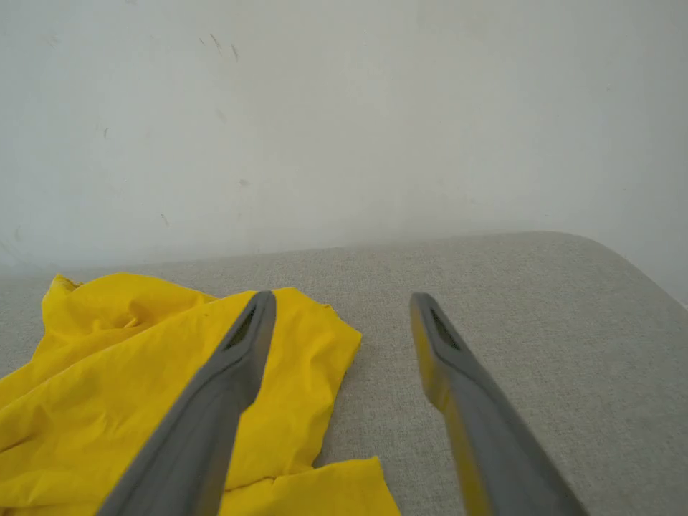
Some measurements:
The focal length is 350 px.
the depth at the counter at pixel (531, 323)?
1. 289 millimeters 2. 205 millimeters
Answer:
1
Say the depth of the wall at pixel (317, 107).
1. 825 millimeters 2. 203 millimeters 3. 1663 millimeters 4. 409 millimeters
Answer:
4
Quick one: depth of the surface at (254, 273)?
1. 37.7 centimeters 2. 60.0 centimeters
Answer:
1
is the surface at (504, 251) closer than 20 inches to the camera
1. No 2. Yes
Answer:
2
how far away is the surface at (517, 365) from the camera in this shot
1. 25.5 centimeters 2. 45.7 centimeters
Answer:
1
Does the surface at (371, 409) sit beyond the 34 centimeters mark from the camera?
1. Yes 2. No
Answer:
2
